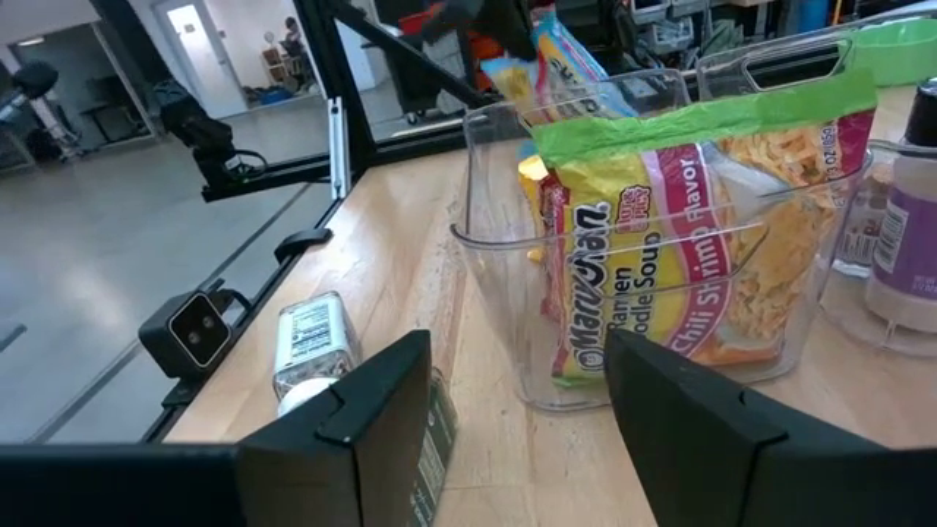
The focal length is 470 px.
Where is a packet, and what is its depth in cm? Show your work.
Position in the image: (678, 268)
Opposite edges: (548, 252), (835, 212)
Span in pixels = sqrt((835 - 548)**2 + (252 - 212)**2) = 290 px
Actual span ~ 10.6 cm
Depth = focal length * actual span / span in pixels = 470 * 10.6 / 290 = 17.2 cm
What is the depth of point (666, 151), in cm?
16.6
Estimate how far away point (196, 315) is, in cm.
33.9
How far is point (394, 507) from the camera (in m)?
0.08
